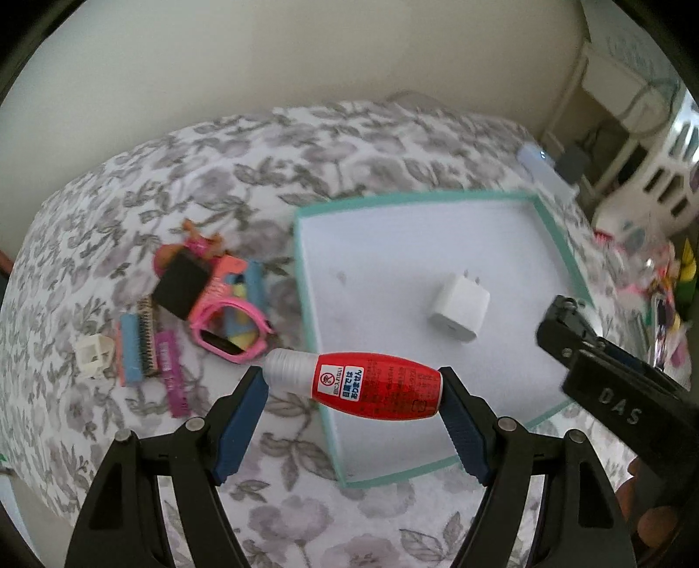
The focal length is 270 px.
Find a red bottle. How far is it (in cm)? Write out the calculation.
Position in the image: (370, 385)
Edges: (347, 413), (355, 352)
Size in pixels = √((355 − 347)² + (413 − 352)²) = 62 px
Real size ≈ 2.5 cm
Distance = focal length × real size / size in pixels = 270 × 2.5 / 62 = 10.9 cm
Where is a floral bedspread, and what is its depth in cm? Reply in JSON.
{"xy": [239, 176], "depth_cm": 28.7}
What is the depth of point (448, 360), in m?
0.21
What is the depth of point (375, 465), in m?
0.17
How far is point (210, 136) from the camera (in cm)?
33.1
